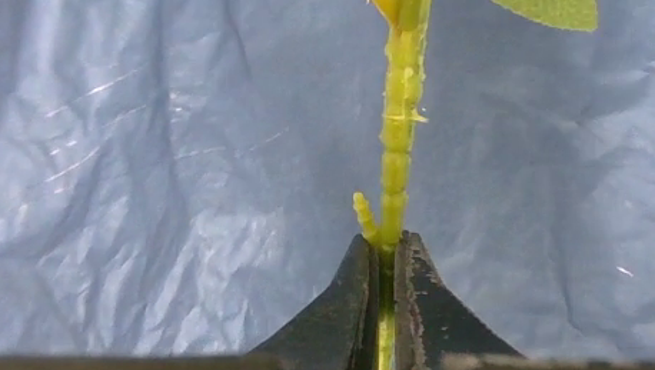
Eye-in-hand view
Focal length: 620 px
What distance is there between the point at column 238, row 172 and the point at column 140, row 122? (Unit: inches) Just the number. 1.8
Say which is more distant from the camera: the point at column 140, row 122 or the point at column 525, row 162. point at column 140, row 122
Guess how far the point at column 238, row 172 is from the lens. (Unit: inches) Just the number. 9.4
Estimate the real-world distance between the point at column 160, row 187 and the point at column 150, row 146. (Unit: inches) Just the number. 0.7
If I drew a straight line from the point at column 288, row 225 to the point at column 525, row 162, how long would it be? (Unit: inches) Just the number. 3.5
